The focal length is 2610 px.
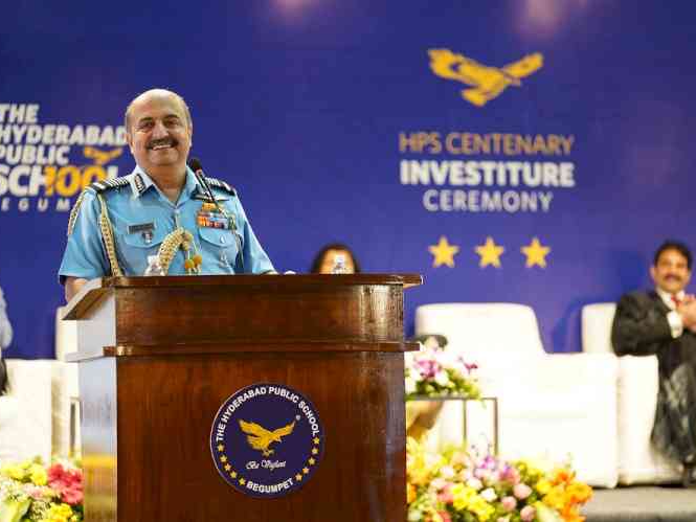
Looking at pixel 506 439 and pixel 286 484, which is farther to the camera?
pixel 506 439

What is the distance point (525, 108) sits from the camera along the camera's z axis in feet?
49.0

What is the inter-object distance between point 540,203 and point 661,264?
119 centimetres

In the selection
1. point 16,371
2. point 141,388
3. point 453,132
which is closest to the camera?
point 141,388

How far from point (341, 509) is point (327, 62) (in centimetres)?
1019

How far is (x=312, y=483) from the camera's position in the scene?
14.6 ft

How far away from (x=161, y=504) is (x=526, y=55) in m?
10.8

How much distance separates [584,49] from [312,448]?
10.9 metres

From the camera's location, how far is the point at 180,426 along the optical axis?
4347 millimetres

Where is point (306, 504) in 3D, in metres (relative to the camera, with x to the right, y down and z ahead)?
(-0.07, 0.41, 4.43)

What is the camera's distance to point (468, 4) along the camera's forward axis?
14.9m

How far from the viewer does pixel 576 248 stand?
49.2 ft

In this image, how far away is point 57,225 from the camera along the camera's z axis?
540 inches

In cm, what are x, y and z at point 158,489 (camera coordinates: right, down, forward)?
(-32, 38, 434)

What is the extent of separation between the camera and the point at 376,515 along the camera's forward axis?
4.56 meters

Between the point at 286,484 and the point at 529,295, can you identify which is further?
the point at 529,295

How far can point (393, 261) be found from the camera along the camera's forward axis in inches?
571

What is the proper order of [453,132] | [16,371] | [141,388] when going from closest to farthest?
[141,388], [16,371], [453,132]

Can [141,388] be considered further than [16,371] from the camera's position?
No

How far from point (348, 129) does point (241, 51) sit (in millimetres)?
755

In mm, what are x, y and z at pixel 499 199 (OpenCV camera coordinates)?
(864, -352, 14869)

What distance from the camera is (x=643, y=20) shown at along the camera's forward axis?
15269 millimetres

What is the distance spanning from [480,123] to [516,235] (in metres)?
0.67
